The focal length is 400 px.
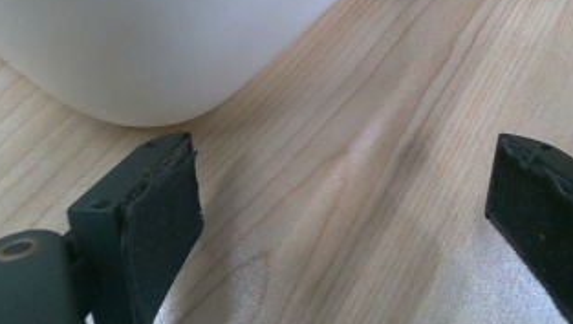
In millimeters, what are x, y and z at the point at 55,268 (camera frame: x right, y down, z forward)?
(-34, 16, 61)

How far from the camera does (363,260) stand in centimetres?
10.8

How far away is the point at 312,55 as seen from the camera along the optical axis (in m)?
0.14

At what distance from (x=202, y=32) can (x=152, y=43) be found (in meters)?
0.01

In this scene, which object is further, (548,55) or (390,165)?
(548,55)

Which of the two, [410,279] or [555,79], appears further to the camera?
[555,79]

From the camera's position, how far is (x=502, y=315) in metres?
0.10

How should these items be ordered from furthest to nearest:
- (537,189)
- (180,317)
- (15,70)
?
(15,70) → (180,317) → (537,189)

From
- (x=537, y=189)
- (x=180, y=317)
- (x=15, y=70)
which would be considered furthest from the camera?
(x=15, y=70)

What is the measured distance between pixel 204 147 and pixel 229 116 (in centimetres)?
1.3

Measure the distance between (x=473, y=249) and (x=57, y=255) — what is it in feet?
0.33

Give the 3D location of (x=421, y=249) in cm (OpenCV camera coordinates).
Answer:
(3.8, 2.5, 10.9)

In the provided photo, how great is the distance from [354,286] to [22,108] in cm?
11.1

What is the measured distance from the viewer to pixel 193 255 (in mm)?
108

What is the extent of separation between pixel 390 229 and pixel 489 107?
5.9 cm

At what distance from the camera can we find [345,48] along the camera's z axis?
0.14 meters

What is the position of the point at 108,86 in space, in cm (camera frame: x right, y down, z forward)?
(-4.3, -1.8, 10.0)

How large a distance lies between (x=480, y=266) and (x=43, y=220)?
0.395ft

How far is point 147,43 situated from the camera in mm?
90

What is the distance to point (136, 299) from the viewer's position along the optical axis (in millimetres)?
72

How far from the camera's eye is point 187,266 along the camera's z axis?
106 millimetres

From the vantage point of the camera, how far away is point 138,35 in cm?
8.8
